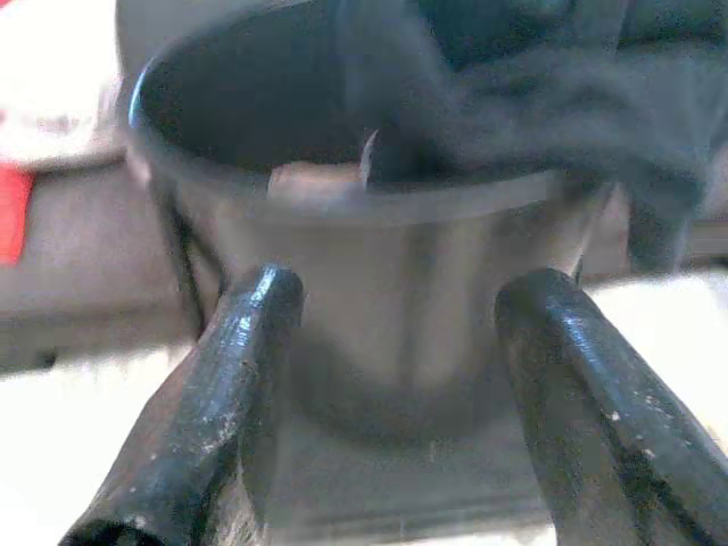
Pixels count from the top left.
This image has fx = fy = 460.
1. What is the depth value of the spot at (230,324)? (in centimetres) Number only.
7.1
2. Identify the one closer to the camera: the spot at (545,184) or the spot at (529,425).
spot at (529,425)
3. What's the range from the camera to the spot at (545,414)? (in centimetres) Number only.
7.6
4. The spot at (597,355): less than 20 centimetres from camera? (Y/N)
Y
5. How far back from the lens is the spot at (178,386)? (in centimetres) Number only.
6.0
